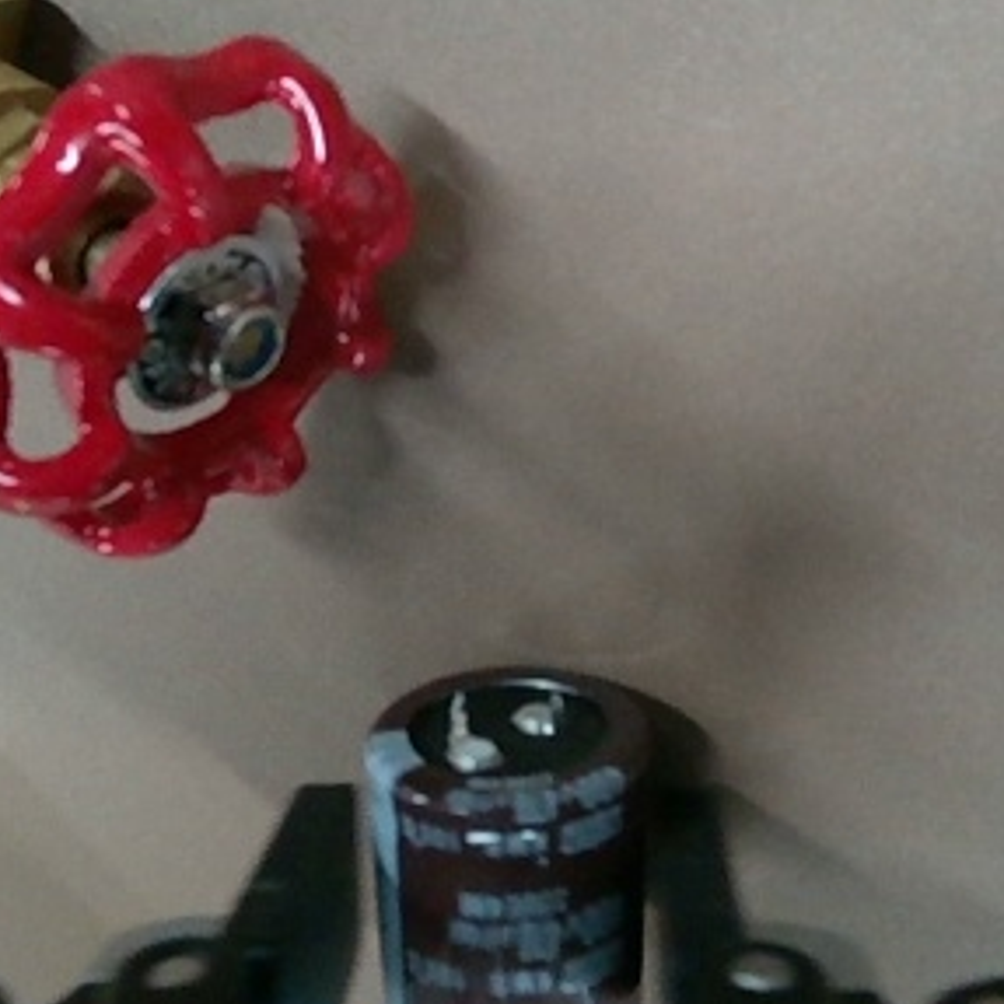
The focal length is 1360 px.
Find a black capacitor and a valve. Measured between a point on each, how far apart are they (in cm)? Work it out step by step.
Black capacitor: pixel (515, 946), depth ≈ 13.2 cm
Valve: pixel (155, 299), depth ≈ 11.8 cm
Difference in the image plane ≈ 6.9 cm
Depth difference = 13.2 - 11.8 = 1.4 cm
Distance = √(difference in the image plane² + depth difference²) = √(6.9² + 1.4²) = 7.0 cm
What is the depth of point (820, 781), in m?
0.154
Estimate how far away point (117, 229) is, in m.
0.116
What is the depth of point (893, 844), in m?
0.153
